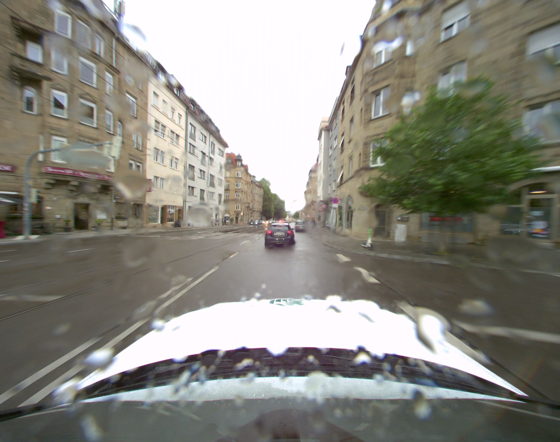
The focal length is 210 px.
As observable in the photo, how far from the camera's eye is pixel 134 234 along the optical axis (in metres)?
20.1

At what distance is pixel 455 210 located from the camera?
8.20 metres

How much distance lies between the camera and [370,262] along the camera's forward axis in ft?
24.8

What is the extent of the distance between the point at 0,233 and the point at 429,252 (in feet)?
82.1

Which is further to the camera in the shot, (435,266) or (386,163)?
(386,163)

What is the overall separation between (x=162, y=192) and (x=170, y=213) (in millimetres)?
3577

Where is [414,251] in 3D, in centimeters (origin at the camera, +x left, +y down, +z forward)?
(-590, 141, 944)

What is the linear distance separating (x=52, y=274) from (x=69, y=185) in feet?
55.4

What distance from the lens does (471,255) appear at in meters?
8.72

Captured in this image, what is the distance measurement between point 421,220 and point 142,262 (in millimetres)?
15200

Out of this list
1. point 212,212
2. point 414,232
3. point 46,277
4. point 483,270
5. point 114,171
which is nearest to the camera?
point 46,277

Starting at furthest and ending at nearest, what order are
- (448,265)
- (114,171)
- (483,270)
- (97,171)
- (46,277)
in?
(114,171) → (97,171) → (448,265) → (483,270) → (46,277)

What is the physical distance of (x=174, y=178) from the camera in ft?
102

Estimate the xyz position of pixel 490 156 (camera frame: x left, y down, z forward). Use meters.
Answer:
(-6.66, -2.01, 6.77)

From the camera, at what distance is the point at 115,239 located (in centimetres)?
1441

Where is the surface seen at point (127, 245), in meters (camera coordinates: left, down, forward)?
(8.79, 1.44, 11.75)

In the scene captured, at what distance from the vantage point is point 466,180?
20.5ft

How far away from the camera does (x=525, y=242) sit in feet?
32.9

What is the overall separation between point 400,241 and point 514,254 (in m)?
5.55

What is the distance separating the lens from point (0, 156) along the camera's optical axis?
15.0 meters

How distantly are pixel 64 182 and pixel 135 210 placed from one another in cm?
795

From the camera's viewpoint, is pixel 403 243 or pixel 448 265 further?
pixel 403 243
